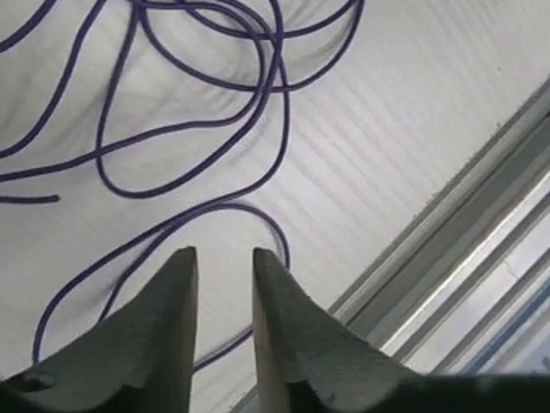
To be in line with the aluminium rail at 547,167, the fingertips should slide 14.9cm to the right.
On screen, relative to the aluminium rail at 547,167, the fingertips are lower.
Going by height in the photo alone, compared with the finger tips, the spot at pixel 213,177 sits higher.
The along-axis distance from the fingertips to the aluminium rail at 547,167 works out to 9.7cm.
